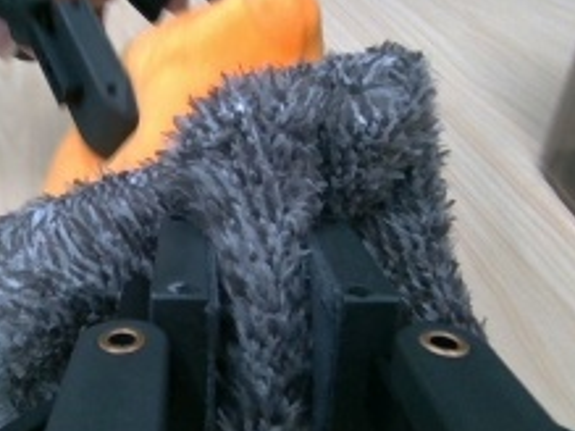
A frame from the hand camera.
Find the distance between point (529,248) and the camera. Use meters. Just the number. 0.289
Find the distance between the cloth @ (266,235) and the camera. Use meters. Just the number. 0.081
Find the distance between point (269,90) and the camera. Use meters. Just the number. 0.085
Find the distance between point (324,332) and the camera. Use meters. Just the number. 0.076
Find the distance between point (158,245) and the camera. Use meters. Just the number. 0.079
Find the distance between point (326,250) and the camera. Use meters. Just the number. 0.082
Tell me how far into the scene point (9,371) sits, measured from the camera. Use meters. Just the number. 0.079
